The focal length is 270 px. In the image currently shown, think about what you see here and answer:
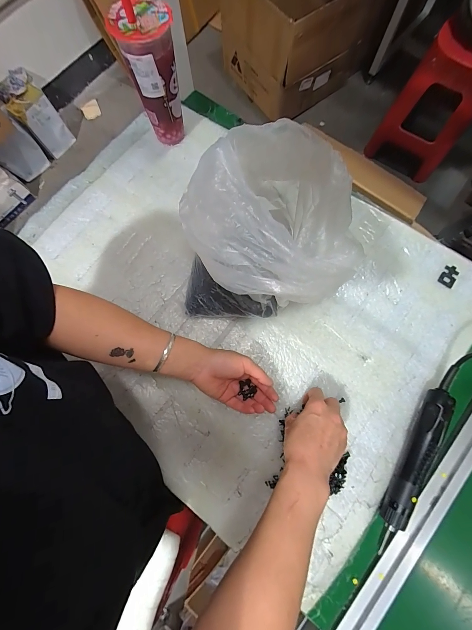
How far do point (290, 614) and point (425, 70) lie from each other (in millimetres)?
1640

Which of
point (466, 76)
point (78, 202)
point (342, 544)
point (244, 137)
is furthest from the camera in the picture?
point (466, 76)

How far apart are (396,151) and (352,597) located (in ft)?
5.458

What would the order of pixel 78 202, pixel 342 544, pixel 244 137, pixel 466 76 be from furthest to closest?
pixel 466 76 → pixel 78 202 → pixel 342 544 → pixel 244 137

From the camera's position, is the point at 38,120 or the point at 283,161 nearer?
the point at 283,161

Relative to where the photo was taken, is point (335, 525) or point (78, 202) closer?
point (335, 525)

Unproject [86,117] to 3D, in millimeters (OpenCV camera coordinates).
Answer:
(-858, -1139, 1540)

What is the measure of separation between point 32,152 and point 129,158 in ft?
3.942

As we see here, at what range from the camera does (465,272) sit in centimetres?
46.2

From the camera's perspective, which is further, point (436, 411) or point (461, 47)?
point (461, 47)

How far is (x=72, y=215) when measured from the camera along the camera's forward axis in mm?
498

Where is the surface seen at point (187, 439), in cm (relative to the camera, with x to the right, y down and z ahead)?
(-7.5, 19.2, 41.3)

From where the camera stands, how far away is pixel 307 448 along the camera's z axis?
0.305 m

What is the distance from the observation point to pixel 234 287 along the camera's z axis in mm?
259

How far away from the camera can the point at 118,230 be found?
1.602 feet

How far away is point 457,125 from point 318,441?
4.928 feet

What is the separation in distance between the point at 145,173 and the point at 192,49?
182.9 centimetres

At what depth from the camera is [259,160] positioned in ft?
0.963

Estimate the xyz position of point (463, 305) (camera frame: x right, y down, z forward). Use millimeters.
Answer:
(380, -16, 447)

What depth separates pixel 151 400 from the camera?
0.426 metres

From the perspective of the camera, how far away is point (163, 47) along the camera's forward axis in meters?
0.378

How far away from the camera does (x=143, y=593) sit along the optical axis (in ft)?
1.951

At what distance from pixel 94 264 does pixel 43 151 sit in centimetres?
137.9
